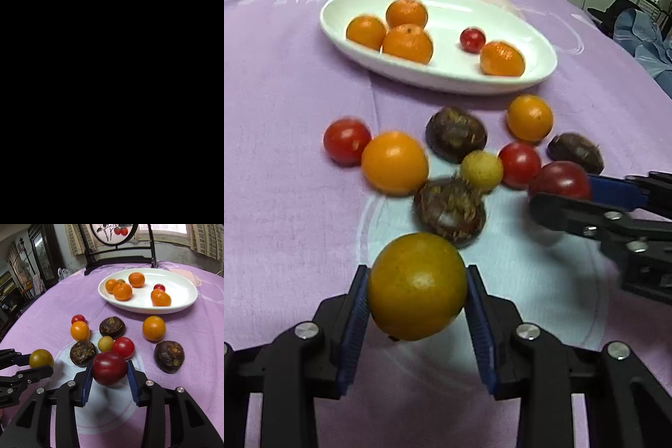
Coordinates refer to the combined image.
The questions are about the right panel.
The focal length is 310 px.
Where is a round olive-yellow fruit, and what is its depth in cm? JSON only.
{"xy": [418, 286], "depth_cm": 9.7}
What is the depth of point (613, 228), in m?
0.111
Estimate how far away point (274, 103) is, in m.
0.214
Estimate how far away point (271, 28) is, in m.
0.286
